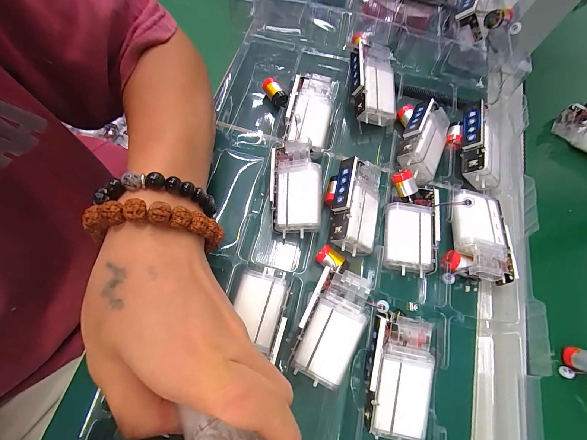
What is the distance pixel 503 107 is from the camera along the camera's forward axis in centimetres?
29.7

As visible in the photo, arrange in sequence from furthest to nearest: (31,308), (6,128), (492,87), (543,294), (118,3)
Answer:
(543,294) → (492,87) → (31,308) → (118,3) → (6,128)

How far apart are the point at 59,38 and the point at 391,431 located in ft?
1.131

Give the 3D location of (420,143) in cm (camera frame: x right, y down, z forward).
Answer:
(11.1, -6.7, 24.7)

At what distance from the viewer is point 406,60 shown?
281 mm

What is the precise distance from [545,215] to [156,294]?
2.597 feet

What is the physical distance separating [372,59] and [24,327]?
0.418 meters

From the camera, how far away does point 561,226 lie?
63.3 centimetres

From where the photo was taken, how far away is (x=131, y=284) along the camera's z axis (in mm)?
134

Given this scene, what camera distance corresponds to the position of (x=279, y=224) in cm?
24.1

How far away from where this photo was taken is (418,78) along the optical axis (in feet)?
0.994

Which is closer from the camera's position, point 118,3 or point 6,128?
point 6,128

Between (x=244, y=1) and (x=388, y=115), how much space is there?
18.9 centimetres

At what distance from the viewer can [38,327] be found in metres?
0.268

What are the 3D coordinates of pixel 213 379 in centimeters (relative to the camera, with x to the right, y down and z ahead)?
(-3.4, 6.8, 12.1)

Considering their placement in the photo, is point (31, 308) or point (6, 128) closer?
point (6, 128)

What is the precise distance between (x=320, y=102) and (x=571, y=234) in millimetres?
722

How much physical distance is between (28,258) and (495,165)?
0.423 meters

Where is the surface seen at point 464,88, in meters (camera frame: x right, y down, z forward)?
(0.175, -0.135, 0.291)

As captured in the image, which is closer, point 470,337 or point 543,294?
point 470,337

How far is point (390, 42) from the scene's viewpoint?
11.04 inches

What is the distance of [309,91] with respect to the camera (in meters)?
0.282

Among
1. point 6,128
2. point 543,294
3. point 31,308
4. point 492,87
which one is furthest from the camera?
point 543,294
